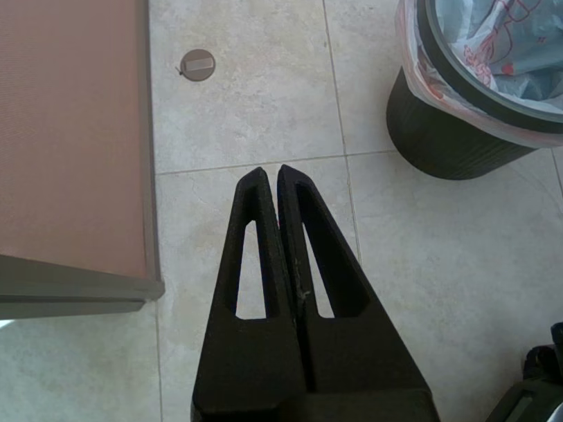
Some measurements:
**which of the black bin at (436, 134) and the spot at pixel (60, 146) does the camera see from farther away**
black bin at (436, 134)

